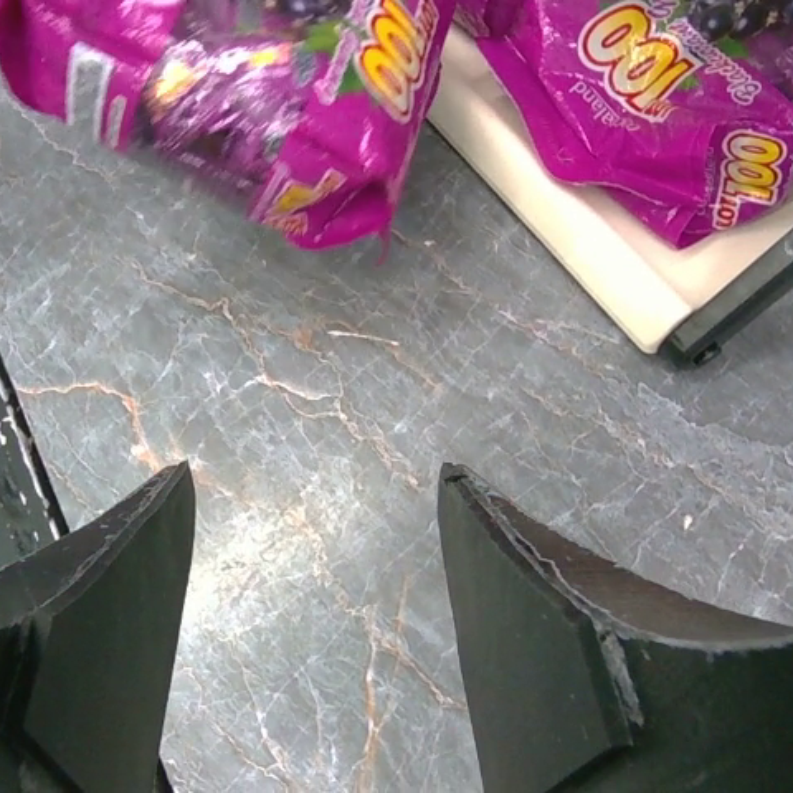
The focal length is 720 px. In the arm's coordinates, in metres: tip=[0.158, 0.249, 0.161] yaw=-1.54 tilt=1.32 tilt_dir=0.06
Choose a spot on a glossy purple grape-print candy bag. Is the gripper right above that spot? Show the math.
Glossy purple grape-print candy bag: at (270, 91)
Spot straight below the gripper: (375, 598)
Gap right in the picture ≈ -0.019 m
Gap up in the picture ≈ 0.148 m
Picture right, in the arm's axes = (cos(yaw), sin(yaw)) = (cos(-1.54), sin(-1.54)) = (0.031, -1.000)
Picture up, in the arm's axes = (-sin(yaw), cos(yaw)) = (1.000, 0.031)
Move = gap right · picture right + gap up · picture up = -0.019 · (0.031, -1.000) + 0.148 · (1.000, 0.031) = (0.147, 0.024) m
Goal = tip + move = (0.158, 0.249) + (0.147, 0.024) = (0.305, 0.273) m
Length of the move = √(0.147² + 0.024²) = 0.149 m
Lined up (within 0.02 m)? 0.149 ≥ 0.02, so no
